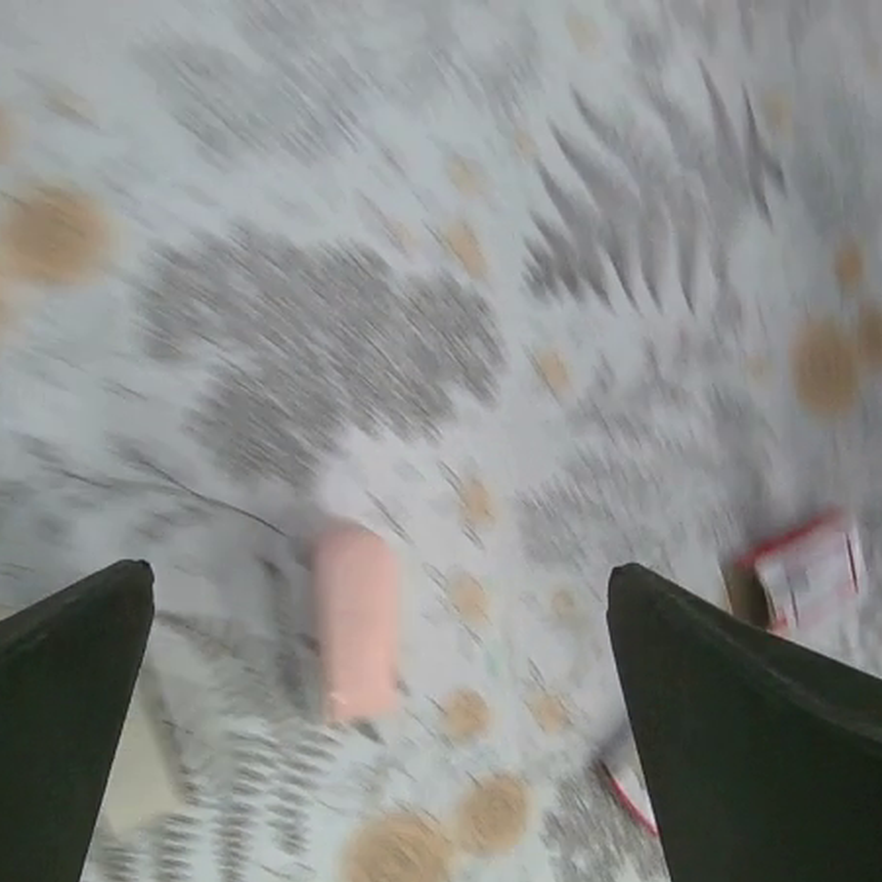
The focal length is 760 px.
the pale-pink stapler located at (x=356, y=566) separation from fingertips: 7.5 cm.
